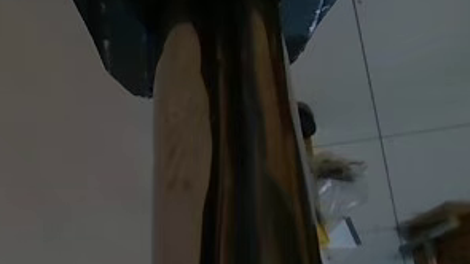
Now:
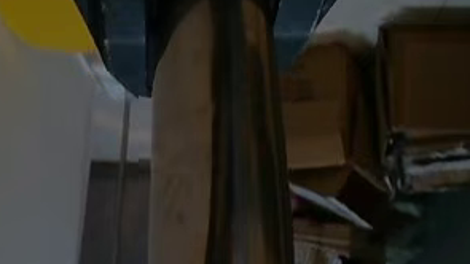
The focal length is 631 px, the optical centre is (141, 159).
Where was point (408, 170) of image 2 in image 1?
out of view
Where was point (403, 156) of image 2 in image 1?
out of view
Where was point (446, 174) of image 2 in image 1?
out of view
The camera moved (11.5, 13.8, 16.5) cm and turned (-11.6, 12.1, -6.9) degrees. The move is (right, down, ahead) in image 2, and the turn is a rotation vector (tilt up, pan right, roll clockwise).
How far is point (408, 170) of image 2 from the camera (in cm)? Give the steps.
Match in image 1: out of view, so can't triangulate
Depth by eye ≈ 133.9 cm
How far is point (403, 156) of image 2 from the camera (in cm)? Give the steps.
Match in image 1: out of view, so can't triangulate
Depth by eye ≈ 133.3 cm
